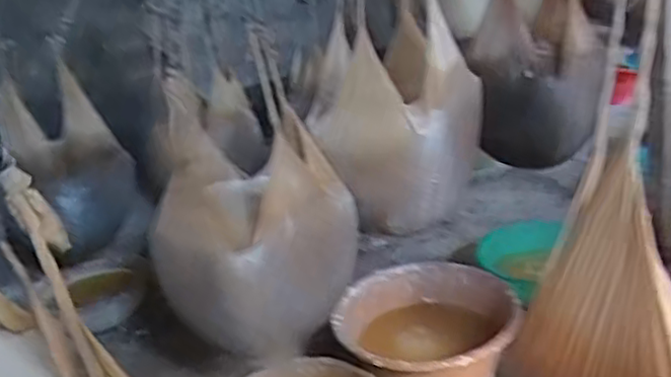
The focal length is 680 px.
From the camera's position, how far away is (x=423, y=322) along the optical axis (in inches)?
65.45

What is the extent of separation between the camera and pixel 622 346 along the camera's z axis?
1.816 ft

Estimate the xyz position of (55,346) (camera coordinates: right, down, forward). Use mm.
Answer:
(-412, 232, 1004)

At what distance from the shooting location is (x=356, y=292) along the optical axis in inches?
72.08

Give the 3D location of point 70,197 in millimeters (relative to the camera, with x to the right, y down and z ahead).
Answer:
(-754, 25, 1943)

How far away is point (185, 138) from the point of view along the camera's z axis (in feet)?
4.566

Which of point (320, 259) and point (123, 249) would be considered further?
point (123, 249)

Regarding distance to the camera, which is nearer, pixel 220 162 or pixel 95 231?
pixel 220 162

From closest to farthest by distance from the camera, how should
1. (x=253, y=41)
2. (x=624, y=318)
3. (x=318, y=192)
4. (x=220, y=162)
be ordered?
(x=624, y=318)
(x=253, y=41)
(x=318, y=192)
(x=220, y=162)

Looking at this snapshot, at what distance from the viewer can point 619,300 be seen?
54.4 centimetres

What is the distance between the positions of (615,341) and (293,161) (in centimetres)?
74.5

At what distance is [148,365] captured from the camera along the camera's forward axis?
5.914 ft

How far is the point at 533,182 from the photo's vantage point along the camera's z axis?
75.52 inches

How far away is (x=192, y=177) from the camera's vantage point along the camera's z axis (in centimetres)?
140.0

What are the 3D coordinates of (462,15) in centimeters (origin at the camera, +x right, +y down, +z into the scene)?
(47.4, -64.4, 254.5)

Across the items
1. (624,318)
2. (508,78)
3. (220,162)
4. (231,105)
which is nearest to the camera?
(624,318)

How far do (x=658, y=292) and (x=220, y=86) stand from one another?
1.837 m

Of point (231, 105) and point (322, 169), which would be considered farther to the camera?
point (231, 105)

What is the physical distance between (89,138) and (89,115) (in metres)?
0.087

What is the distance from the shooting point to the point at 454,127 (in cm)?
149.6

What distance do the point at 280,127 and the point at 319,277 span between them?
0.968 ft

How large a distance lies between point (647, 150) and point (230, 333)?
1.443 m

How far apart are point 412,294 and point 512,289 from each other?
10.29 inches
